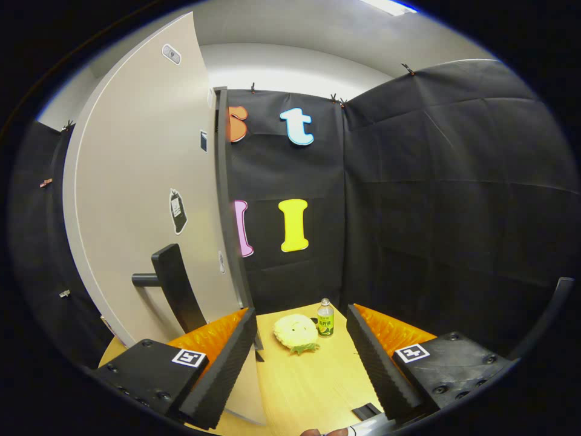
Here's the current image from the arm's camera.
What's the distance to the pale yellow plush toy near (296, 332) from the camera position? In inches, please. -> 22.5
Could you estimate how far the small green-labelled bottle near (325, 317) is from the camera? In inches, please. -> 23.3
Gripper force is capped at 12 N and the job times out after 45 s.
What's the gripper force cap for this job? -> The gripper force is capped at 12 N.
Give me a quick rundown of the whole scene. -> A gripper with two orange-padded fingers is over a light wooden surface holding a pale yellow plush-looking item and a small bottle with a green label. A light-coloured door or panel with a black handle stands on the left. Black sheets hang behind, with colourful letter shapes on them.
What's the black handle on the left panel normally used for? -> Opening and closing the door
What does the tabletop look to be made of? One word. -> Wood
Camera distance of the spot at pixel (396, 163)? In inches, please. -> 32.4
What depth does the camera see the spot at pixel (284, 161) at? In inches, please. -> 39.0
